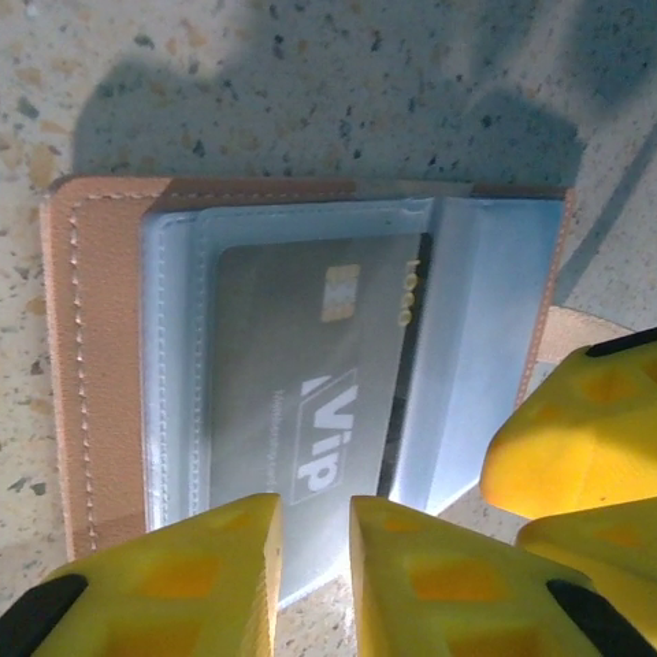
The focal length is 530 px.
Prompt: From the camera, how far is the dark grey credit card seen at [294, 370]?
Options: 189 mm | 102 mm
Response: 102 mm

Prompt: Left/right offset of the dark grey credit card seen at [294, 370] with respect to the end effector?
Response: 4 mm to the left

